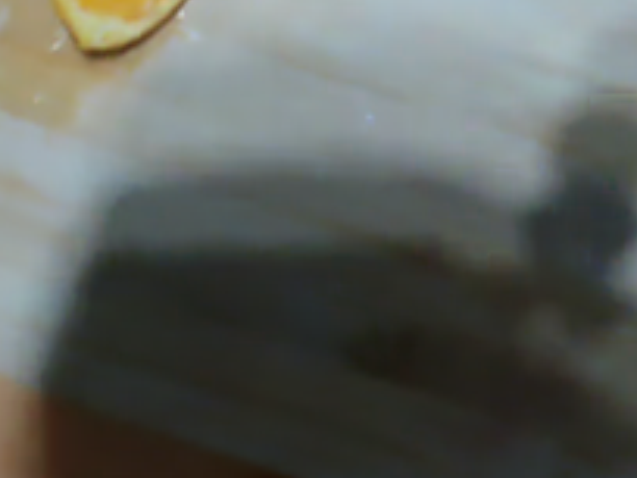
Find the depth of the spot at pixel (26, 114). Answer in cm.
Looks like 38.8 cm.

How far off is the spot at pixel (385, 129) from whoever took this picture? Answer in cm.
Roughly 39.5 cm.

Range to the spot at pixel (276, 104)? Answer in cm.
I'd estimate 39.2 cm.

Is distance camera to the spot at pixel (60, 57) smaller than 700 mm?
Yes

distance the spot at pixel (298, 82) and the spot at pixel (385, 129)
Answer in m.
It's about 0.027 m.

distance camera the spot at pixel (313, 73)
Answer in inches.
Close to 15.4 in.

